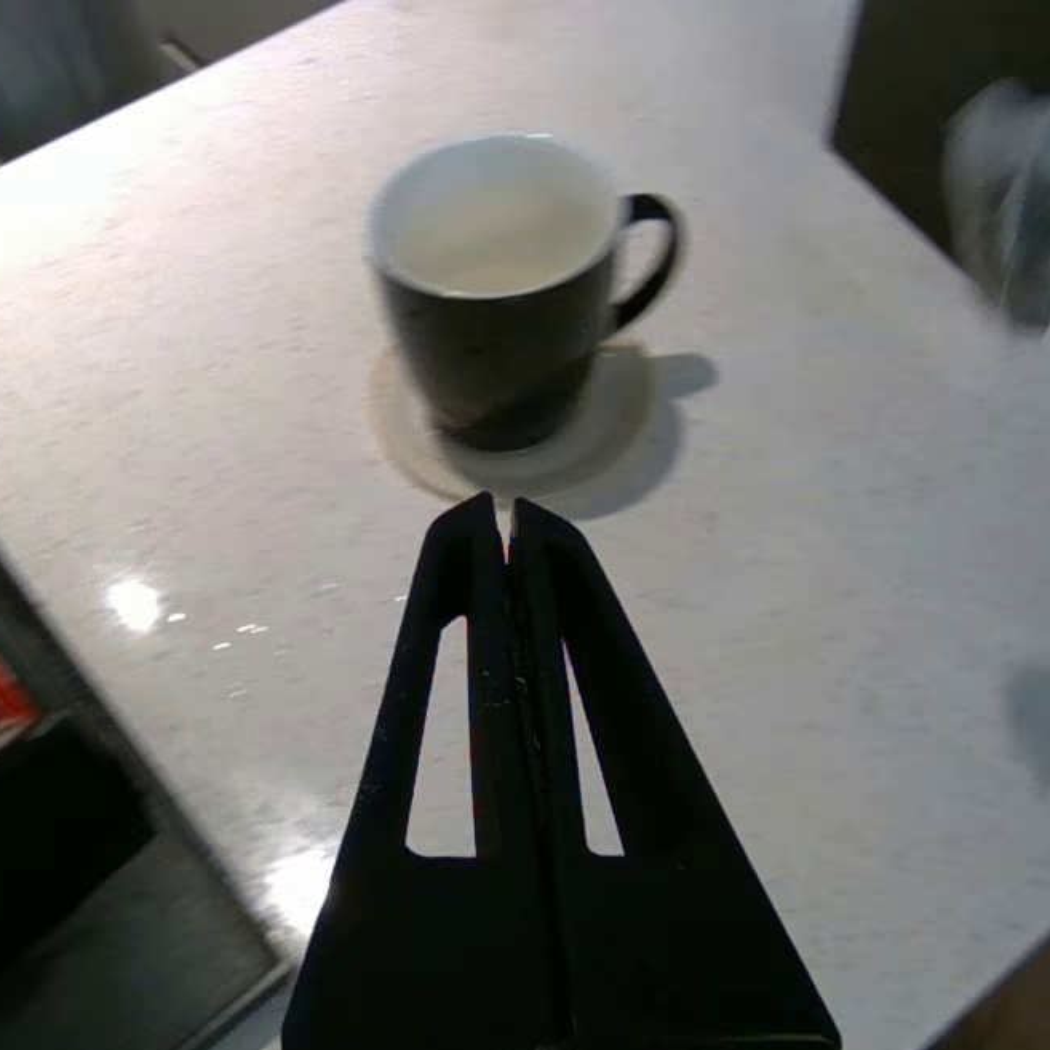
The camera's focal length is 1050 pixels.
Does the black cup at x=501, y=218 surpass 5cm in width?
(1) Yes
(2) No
1
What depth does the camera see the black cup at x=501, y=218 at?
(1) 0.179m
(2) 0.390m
2
